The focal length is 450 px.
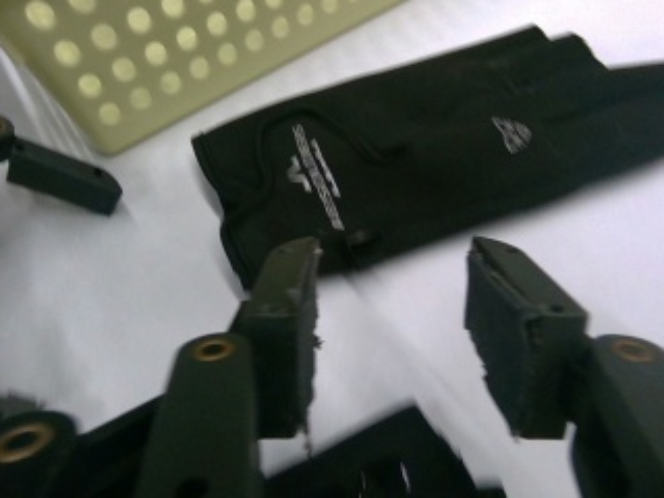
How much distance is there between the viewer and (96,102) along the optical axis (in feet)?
0.648

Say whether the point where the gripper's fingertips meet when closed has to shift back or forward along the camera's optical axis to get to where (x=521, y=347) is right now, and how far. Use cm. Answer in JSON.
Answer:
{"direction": "back", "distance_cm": 4.0}

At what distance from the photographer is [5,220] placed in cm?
20.9

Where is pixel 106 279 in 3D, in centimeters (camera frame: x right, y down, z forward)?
(-9.1, 1.2, 18.7)

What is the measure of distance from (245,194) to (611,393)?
5.68 inches

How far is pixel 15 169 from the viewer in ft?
0.595

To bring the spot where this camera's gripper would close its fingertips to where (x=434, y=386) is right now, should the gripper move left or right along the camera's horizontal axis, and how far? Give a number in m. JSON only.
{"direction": "right", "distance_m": 0.020}

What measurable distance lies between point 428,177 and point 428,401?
0.081 m

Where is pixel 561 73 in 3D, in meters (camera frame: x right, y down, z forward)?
(0.103, -0.078, 0.196)

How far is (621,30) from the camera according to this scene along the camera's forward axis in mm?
223

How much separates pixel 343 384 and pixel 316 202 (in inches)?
2.65

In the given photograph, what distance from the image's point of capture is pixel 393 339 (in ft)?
0.519

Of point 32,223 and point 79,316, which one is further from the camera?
point 32,223

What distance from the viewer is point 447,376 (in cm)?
14.9

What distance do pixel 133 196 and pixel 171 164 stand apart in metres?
0.022

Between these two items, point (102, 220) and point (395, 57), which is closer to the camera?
point (102, 220)

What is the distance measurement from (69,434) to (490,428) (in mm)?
121

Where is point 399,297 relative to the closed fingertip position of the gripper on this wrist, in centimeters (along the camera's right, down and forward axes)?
(1.1, 1.2, 5.4)

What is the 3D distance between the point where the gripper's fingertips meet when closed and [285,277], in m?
0.035

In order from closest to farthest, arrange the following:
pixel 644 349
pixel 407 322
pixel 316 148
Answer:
pixel 644 349, pixel 407 322, pixel 316 148

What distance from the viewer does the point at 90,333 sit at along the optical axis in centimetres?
17.6

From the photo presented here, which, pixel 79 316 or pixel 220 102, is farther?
pixel 220 102

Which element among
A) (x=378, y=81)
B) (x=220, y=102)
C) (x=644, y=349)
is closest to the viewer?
(x=644, y=349)

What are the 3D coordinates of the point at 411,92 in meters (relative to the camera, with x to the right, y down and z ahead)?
(0.036, -0.070, 0.200)

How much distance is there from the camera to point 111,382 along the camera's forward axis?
0.540 ft

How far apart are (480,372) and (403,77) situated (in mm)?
135

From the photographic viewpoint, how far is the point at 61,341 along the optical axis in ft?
0.575
